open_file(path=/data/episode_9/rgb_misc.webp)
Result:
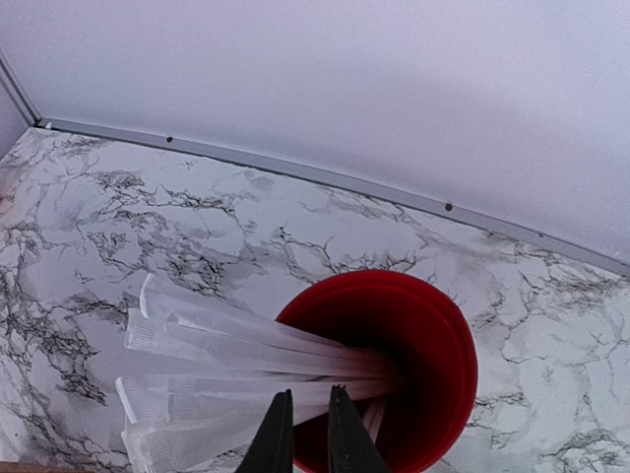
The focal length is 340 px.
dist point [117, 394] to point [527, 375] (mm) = 401
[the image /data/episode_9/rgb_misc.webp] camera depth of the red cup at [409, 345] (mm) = 216
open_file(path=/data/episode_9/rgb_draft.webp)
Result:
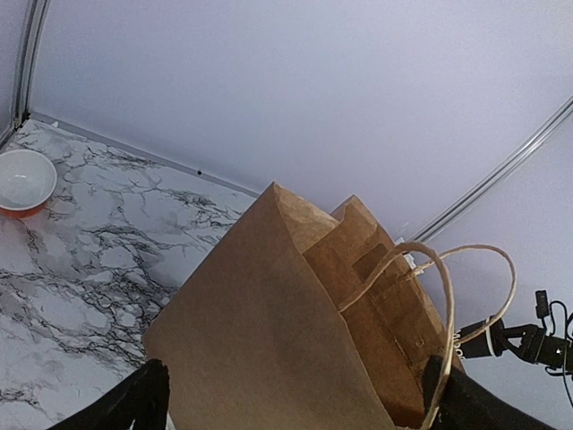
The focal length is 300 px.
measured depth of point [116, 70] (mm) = 447
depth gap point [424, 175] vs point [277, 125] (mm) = 180
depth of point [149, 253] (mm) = 445
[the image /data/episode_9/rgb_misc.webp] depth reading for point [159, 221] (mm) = 383
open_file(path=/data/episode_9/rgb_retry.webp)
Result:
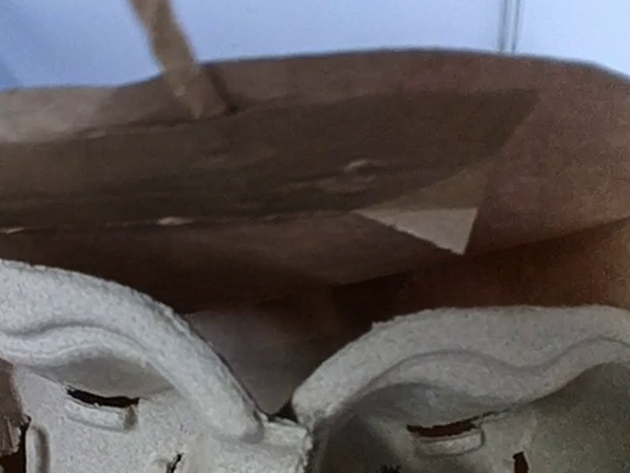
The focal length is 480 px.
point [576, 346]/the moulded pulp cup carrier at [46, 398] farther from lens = moulded pulp cup carrier at [46, 398]
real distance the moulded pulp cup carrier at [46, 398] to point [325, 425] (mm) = 79
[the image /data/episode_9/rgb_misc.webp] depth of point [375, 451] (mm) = 62
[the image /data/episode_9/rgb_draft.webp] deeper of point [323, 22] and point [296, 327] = point [323, 22]
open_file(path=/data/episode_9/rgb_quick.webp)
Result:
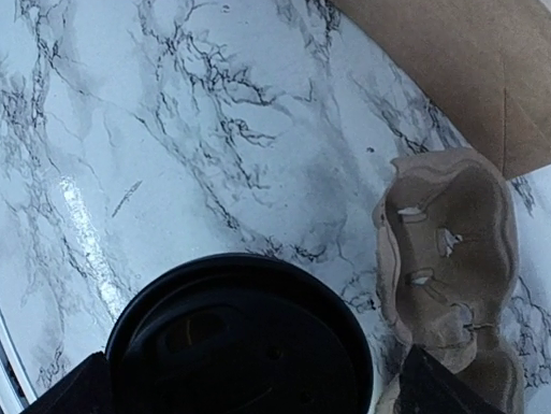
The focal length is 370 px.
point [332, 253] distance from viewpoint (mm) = 226
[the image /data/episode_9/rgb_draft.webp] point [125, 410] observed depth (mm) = 64
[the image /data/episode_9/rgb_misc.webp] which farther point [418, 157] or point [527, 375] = point [418, 157]
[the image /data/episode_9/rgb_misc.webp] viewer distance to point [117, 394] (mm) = 272
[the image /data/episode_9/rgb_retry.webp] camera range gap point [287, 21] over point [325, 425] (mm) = 522
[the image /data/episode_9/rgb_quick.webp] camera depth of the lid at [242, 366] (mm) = 101
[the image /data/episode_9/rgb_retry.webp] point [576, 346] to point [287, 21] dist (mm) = 606
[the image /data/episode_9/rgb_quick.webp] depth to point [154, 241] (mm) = 217
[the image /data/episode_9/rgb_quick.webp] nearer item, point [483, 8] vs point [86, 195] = point [483, 8]
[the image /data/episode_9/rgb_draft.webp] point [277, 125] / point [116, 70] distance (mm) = 346
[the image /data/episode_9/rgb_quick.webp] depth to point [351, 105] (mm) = 239
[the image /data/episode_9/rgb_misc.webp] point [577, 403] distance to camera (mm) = 237
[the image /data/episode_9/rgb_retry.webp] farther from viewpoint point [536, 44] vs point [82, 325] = point [536, 44]
